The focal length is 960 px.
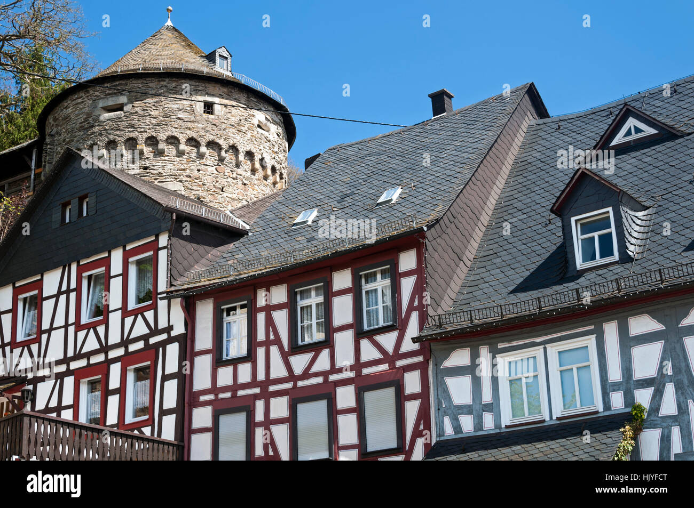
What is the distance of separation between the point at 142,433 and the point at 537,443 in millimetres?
8517

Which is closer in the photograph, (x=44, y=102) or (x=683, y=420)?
(x=683, y=420)

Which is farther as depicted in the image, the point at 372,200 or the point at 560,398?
the point at 372,200

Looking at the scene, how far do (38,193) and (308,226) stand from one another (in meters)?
7.63

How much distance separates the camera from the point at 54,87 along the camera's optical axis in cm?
3728

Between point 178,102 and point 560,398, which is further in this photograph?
point 178,102

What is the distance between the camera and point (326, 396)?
678 inches

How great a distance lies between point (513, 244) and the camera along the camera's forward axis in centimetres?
1778

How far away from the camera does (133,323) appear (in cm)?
2048

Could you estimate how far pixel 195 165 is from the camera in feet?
104

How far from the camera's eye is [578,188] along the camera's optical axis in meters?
16.7

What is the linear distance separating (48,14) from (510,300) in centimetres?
1320

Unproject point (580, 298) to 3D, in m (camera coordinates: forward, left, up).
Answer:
(14.93, -3.61, -0.69)

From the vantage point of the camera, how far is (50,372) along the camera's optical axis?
70.2ft

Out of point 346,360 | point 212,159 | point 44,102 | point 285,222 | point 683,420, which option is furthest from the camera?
point 44,102

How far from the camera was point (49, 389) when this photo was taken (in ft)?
69.8

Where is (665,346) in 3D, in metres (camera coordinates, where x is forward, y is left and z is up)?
(14.14, -4.67, -1.36)

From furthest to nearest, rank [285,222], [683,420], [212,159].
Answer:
[212,159]
[285,222]
[683,420]

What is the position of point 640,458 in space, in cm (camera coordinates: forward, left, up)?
(1360, -414, -289)

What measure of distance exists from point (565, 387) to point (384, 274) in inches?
163

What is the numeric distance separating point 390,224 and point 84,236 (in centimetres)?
831

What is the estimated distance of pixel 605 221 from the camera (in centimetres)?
1631
